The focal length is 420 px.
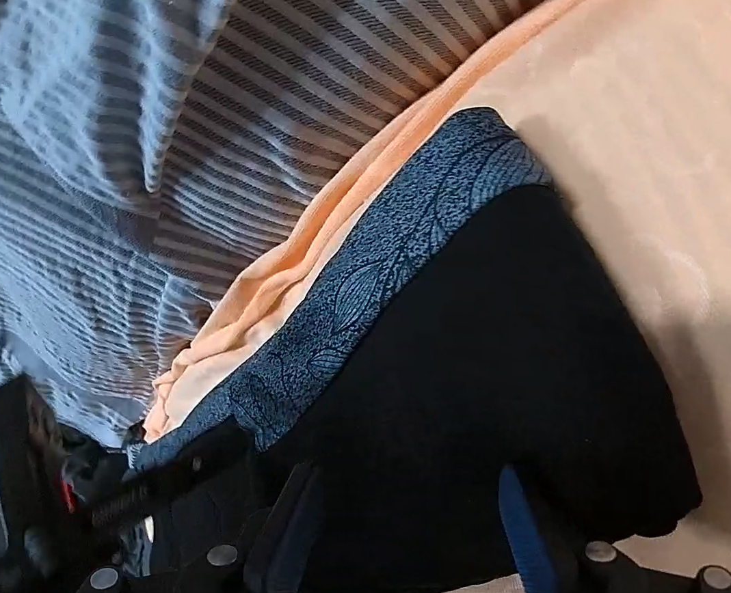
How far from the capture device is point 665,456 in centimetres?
8.4

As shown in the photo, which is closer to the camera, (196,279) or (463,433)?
(463,433)

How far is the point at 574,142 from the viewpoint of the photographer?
15.3 cm

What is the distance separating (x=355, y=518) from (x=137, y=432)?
24.45 inches

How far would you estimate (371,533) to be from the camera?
165 mm

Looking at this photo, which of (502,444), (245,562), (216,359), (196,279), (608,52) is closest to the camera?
(245,562)

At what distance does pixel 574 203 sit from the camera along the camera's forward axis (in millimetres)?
149

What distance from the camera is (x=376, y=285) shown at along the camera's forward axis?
6.60 inches

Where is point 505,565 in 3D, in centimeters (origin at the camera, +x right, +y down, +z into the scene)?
(5.0, 9.7, 12.4)

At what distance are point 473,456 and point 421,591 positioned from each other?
0.262 feet

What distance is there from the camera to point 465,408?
13.5 centimetres

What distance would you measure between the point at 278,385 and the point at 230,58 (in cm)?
18.0

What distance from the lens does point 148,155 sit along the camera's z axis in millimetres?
232

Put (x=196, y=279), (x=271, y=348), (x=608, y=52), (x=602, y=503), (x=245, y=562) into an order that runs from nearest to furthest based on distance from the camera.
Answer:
(x=245, y=562), (x=602, y=503), (x=608, y=52), (x=271, y=348), (x=196, y=279)

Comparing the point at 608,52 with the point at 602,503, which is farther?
the point at 608,52

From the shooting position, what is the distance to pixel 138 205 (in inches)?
10.96

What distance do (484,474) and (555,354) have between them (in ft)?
0.159

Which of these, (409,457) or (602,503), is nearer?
(602,503)

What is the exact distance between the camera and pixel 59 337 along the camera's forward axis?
0.431 metres

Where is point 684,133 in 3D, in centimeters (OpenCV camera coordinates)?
(11.3, -6.7, 11.4)

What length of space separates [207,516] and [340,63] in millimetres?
379

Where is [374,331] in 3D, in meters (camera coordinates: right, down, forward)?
(0.004, 0.014, 0.169)

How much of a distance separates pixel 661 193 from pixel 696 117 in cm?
3.7
